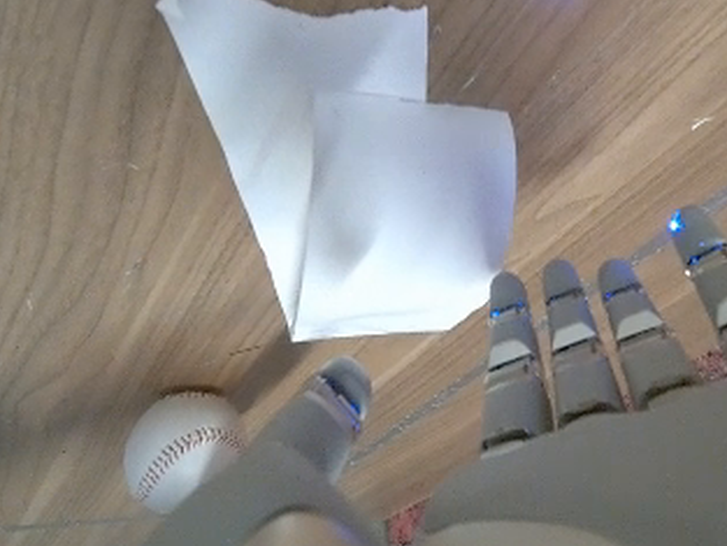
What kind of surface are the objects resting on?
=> A brown wood-grain surface
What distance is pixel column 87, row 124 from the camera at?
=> 207 millimetres
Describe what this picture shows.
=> A grey robotic hand with small blue lights reaches over a wood-grain surface where a folded white sheet of paper and a white baseball with red stitching lie.
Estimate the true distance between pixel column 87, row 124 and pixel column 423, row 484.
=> 624 millimetres
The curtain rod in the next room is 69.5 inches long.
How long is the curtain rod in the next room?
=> The curtain rod in the next room is 69.5 inches long.
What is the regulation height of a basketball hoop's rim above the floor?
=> A regulation basketball rim is 10 feet, or about 3.05 metres, above the floor.
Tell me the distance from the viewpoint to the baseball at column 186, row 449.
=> 351 millimetres
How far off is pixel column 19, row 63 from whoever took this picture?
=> 188 millimetres
